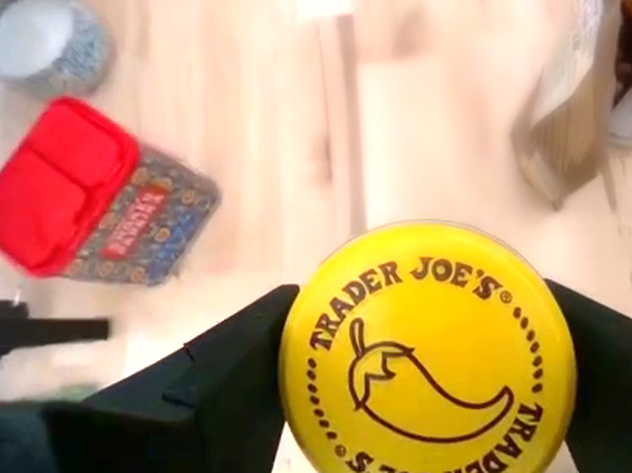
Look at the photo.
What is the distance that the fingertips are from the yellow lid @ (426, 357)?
Roughly 34 mm.
